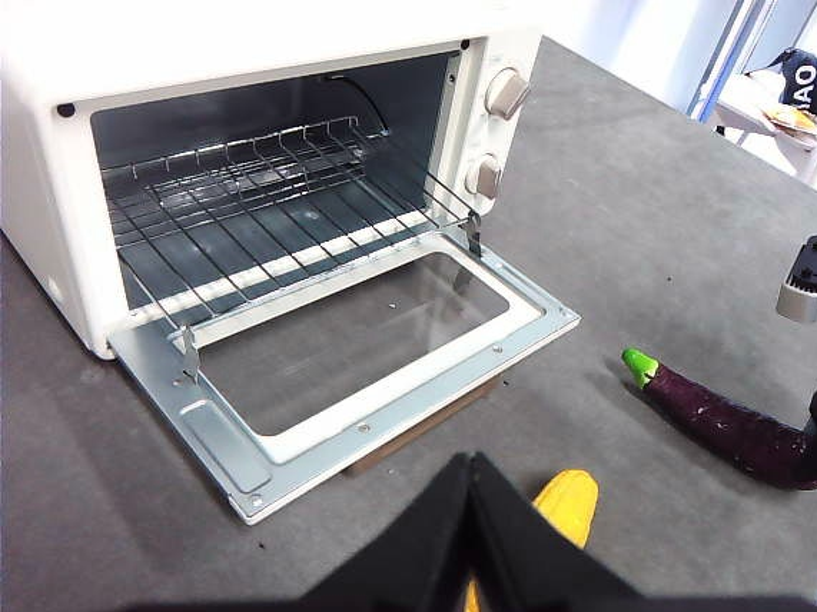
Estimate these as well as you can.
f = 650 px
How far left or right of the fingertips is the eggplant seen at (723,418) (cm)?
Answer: right by 19.0 cm
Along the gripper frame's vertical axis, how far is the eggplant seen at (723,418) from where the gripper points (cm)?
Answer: down by 15.3 cm
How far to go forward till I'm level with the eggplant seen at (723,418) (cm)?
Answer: around 33.4 cm
